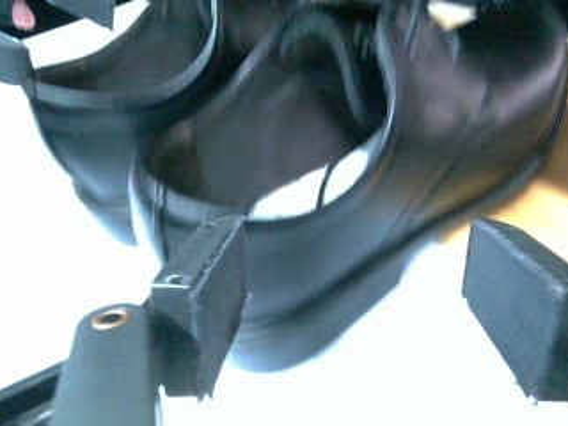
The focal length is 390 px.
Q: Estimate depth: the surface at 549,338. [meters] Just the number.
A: 0.066
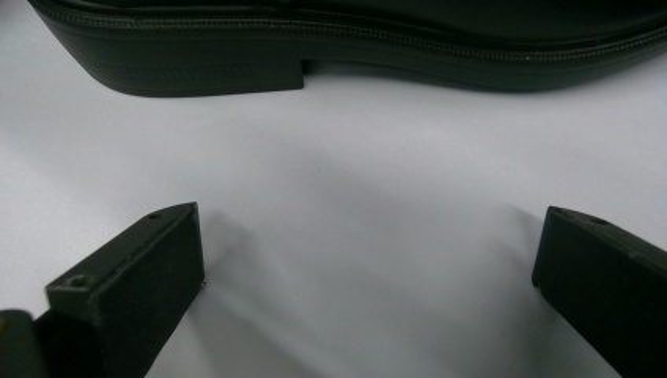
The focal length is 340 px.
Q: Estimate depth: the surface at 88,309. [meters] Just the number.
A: 0.050
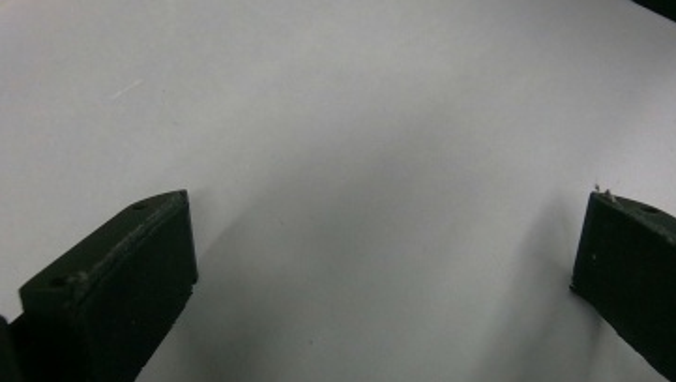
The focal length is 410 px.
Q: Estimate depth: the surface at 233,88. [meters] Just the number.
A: 0.128
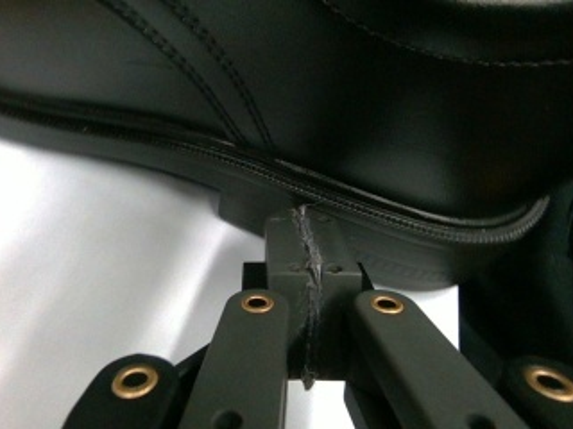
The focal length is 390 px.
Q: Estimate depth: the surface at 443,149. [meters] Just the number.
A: 0.110
